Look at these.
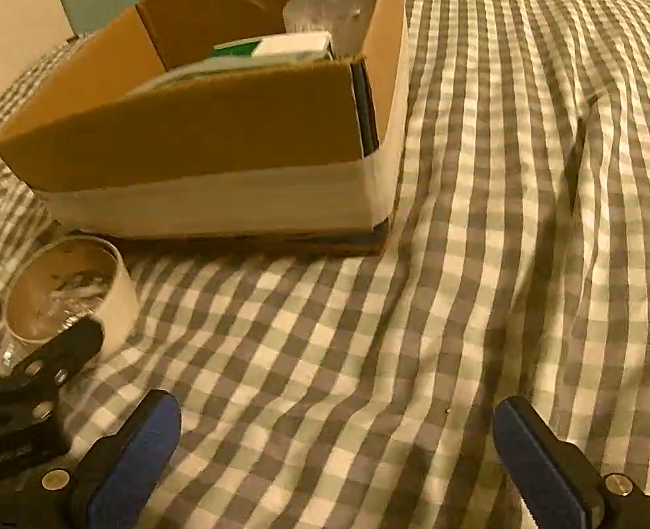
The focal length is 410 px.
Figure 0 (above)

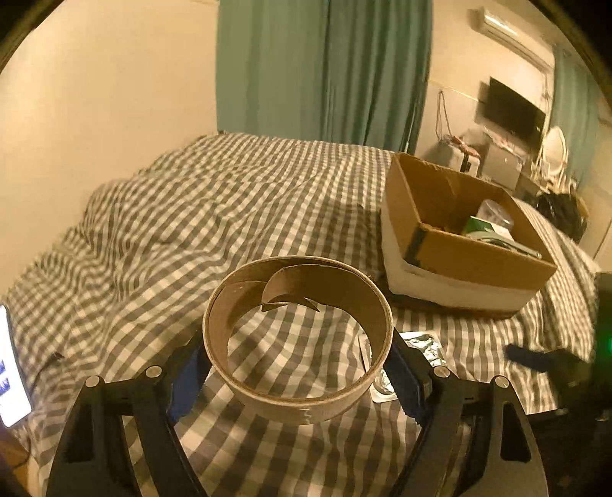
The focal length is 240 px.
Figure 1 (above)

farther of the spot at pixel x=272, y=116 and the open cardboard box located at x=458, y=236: The spot at pixel x=272, y=116
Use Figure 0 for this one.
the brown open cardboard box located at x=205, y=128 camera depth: 0.15 m
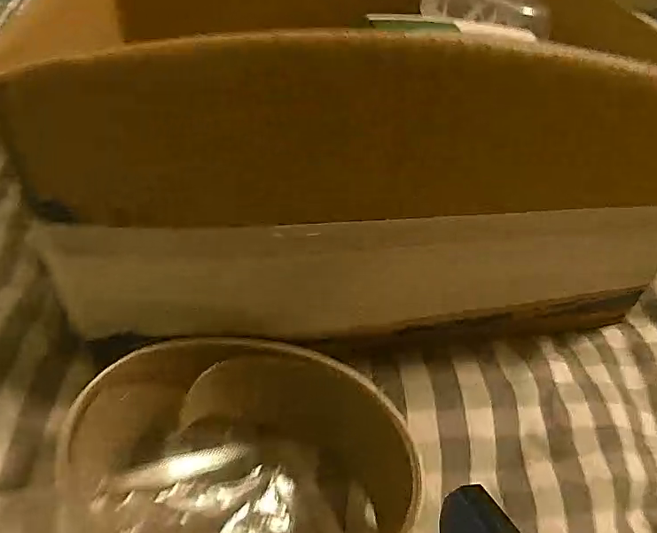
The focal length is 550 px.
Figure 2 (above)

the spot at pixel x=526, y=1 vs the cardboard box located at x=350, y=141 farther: The spot at pixel x=526, y=1
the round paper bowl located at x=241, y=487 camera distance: 0.14 m
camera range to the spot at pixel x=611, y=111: 0.13 m
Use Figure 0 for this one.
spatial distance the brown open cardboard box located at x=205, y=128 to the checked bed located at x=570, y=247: 0.16 m
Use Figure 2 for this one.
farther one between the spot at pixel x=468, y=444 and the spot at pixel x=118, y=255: The spot at pixel x=468, y=444
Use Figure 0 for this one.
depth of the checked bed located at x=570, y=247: 0.16 m
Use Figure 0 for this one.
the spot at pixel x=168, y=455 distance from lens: 0.09 m
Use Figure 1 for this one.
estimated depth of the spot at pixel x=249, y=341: 0.17 m
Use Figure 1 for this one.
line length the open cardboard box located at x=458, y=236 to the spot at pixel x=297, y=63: 1.55 m
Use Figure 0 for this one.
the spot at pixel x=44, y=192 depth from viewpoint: 0.20 m
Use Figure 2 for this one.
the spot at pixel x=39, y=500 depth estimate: 0.12 m
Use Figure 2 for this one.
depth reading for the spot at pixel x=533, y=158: 0.13 m
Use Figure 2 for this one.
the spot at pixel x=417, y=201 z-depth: 0.13 m
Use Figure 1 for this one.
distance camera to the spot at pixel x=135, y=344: 0.13 m
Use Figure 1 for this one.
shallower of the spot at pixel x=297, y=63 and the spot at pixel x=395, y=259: The spot at pixel x=395, y=259
